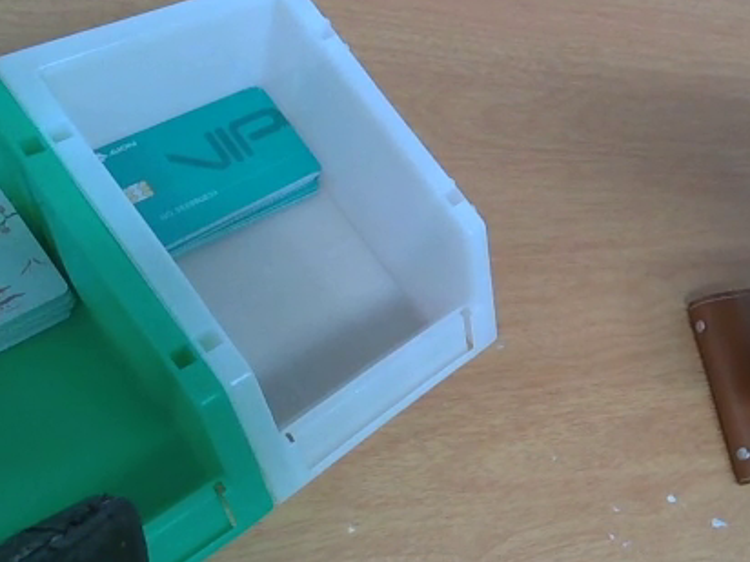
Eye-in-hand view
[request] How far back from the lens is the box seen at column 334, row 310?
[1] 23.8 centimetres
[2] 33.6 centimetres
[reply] [2] 33.6 centimetres
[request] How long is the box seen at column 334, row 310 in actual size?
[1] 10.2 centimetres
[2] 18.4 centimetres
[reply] [2] 18.4 centimetres
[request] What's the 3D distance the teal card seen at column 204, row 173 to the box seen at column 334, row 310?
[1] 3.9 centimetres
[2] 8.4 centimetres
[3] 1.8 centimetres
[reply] [2] 8.4 centimetres
